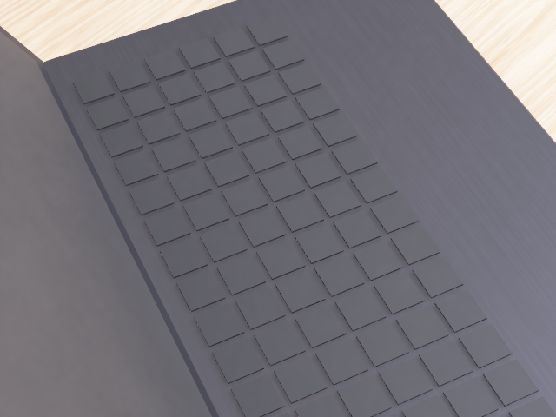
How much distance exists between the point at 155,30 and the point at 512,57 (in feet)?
0.61

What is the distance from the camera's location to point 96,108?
1.754ft

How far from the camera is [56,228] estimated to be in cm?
40.8

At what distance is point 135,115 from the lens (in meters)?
0.53

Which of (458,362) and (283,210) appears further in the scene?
(283,210)

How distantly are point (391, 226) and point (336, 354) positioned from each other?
71mm

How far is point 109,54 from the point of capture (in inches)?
22.00

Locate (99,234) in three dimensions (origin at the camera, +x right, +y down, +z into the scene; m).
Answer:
(-0.073, 0.010, 0.450)

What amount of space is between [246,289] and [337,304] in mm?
40

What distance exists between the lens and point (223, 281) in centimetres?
47.4

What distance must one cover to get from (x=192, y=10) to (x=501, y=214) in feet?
0.69

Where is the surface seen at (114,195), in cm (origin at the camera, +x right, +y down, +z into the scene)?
(-7.5, -0.6, 50.3)

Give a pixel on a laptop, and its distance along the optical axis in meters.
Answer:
[274, 221], 0.492 meters

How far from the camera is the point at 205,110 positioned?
21.02 inches

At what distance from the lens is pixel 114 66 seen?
21.79 inches

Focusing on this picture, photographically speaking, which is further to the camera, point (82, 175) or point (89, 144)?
point (89, 144)

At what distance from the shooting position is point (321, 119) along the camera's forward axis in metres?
0.53

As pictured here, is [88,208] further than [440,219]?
No
